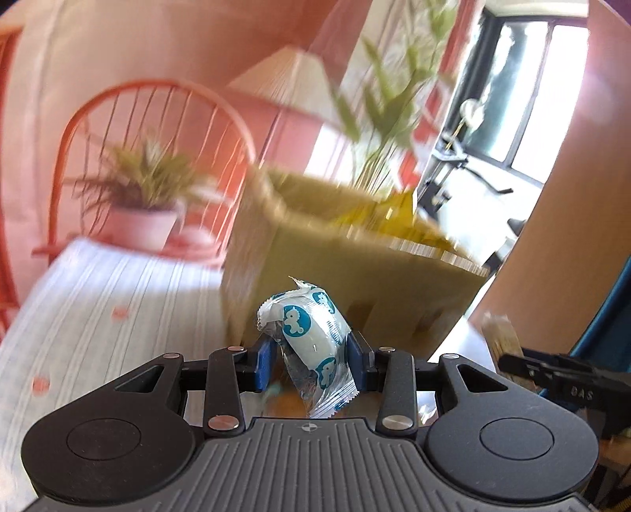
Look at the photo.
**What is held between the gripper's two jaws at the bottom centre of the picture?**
It is a small white and blue plastic-wrapped packet.

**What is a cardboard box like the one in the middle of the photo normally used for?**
Storing or shipping items

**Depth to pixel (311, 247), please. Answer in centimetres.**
24.1 cm

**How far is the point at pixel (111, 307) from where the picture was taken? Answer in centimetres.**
34.5 cm

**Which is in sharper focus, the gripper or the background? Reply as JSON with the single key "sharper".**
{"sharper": "gripper"}

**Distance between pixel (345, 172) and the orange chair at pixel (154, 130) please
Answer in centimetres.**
44.0 cm

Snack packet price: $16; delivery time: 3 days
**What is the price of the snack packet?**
$16

